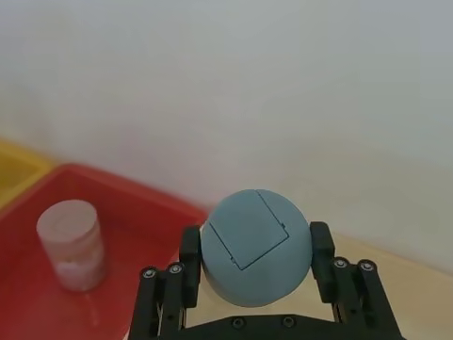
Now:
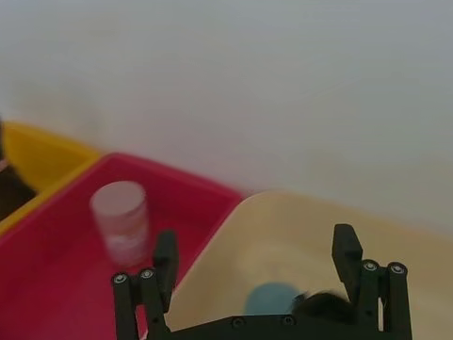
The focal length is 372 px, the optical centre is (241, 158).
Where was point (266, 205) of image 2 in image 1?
hidden
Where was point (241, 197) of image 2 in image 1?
[205, 214]
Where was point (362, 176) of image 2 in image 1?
[333, 199]
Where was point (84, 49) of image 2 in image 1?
[30, 50]
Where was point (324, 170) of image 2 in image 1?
[293, 191]
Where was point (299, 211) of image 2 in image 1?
hidden
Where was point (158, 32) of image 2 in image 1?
[113, 37]
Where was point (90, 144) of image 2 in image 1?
[42, 152]
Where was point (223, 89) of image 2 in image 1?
[186, 103]
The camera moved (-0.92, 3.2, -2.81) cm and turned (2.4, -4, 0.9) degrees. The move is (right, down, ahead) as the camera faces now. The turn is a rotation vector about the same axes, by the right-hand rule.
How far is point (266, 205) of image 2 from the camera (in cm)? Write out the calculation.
In image 1: hidden, so can't triangulate
Depth by eye ≈ 38.6 cm
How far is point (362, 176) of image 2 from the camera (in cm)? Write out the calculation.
In image 1: (333, 199)
Lens distortion: small
With the camera's turn undone = (333, 199) rotated by (-2.4, 4, -0.9) degrees = (362, 214)
Shift in y = 214 − 176 = 38 px
Pixels from centre = 214 − 158 = 56 px
Depth = (focal length × move down − pixels from centre × move ahead) / shift = (372 × 3.2 − 56 × (-2.81)) / 38 = (1190.4 − (-157.36)) / 38 = 1347.76 / 38 = 35.5 cm
